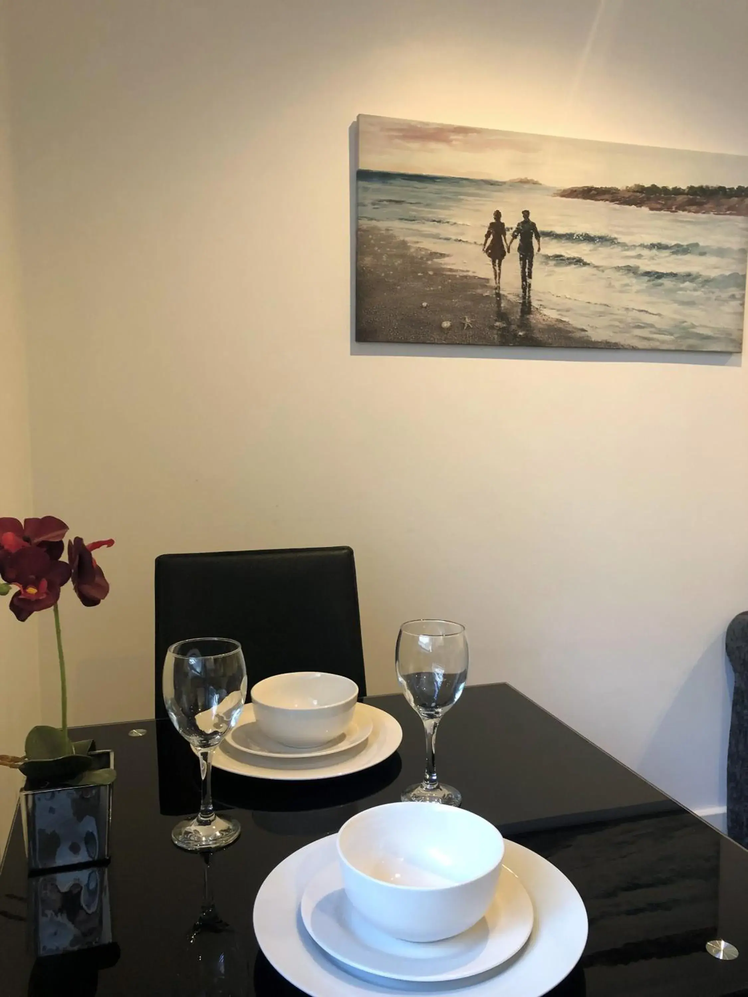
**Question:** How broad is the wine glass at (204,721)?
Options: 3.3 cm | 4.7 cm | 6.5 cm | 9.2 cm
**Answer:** 6.5 cm

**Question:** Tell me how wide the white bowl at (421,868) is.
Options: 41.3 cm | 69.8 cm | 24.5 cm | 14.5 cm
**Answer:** 14.5 cm

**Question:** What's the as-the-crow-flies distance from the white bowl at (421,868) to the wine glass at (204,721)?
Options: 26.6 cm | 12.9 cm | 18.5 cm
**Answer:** 26.6 cm

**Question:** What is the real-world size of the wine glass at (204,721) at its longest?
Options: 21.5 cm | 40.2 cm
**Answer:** 21.5 cm

